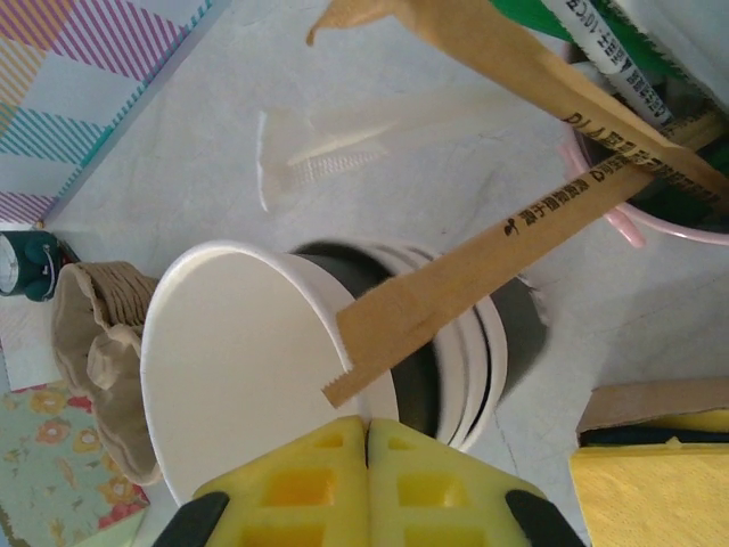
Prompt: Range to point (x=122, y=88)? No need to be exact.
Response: 0.48 meters

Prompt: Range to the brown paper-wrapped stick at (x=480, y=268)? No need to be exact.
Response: 0.10 meters

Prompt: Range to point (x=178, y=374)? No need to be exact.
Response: 0.15 meters

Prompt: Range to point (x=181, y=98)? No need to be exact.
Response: 0.43 meters

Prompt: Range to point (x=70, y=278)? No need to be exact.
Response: 0.41 meters

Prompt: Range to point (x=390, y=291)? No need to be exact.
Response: 0.09 meters

